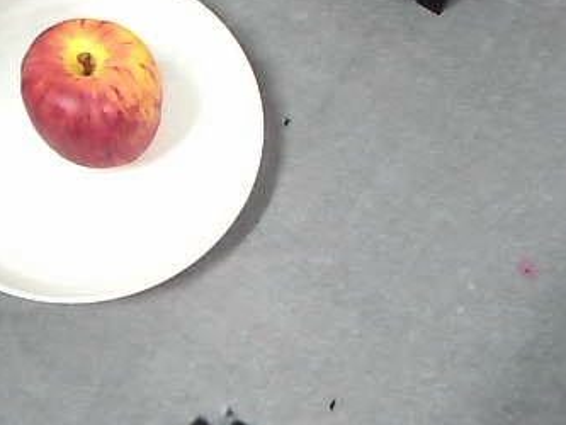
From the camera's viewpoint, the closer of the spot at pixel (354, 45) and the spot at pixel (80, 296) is the spot at pixel (80, 296).
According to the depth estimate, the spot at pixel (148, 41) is 45.5cm from the camera.
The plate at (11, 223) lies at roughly 41.3cm from the camera.
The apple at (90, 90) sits 37.1cm from the camera.
